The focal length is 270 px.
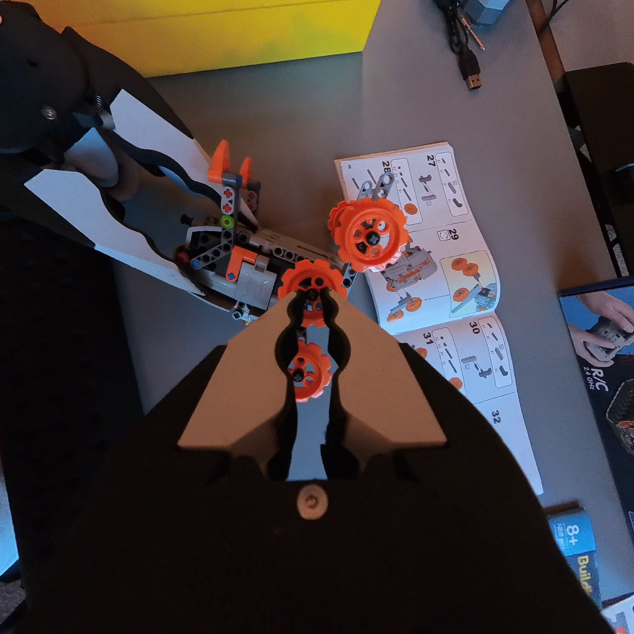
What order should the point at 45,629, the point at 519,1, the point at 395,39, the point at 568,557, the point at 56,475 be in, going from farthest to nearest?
1. the point at 519,1
2. the point at 395,39
3. the point at 568,557
4. the point at 56,475
5. the point at 45,629

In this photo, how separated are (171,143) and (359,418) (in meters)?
0.19

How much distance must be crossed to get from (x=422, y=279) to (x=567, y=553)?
0.966 ft

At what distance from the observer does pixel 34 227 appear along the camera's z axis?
0.709 ft

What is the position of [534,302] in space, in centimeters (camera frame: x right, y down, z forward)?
(22.7, -1.5, 27.9)

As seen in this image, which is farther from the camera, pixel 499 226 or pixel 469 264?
pixel 499 226

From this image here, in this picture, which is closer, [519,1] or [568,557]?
[568,557]

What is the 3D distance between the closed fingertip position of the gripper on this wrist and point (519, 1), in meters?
0.45

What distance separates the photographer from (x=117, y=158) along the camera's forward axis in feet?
0.61

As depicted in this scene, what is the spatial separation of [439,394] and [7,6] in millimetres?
258

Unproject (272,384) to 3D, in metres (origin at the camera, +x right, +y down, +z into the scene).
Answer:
(-0.013, 0.020, 0.080)

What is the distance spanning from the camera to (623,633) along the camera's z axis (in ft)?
0.84

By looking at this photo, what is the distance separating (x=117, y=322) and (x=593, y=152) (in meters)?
0.53

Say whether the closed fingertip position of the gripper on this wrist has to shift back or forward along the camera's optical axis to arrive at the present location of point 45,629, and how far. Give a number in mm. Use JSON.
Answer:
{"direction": "back", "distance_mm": 114}

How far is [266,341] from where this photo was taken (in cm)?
9.7

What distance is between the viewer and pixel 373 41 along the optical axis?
28.5cm

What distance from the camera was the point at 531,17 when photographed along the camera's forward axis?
12.24 inches

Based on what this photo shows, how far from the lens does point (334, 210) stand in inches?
8.07

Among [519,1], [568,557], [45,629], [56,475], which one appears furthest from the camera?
[519,1]

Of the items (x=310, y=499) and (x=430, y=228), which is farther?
(x=430, y=228)

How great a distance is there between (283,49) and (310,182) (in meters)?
0.13

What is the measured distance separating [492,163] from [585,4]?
249mm

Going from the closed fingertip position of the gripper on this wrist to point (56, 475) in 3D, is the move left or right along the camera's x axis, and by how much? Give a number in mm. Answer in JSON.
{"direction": "left", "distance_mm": 196}

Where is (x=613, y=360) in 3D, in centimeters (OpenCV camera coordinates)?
(27.2, 4.0, 24.4)

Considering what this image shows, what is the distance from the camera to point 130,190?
210 mm

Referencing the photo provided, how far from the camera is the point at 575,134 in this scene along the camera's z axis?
0.31 metres

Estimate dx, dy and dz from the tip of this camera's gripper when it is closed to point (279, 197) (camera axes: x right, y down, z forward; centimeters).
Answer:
(-3.5, -10.4, 10.7)
